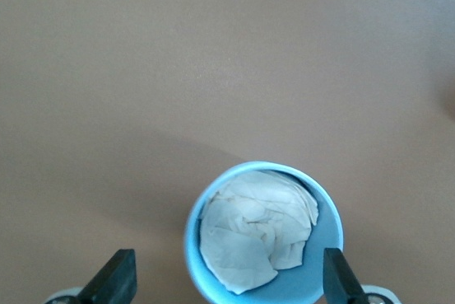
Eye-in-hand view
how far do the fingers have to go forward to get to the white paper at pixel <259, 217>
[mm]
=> 30
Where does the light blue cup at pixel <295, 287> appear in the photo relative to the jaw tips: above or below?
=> below
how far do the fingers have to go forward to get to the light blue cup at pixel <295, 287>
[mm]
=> 13
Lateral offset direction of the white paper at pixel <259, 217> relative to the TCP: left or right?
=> right
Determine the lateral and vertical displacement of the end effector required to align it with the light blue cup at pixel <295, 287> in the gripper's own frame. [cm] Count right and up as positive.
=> +3.6, -2.6
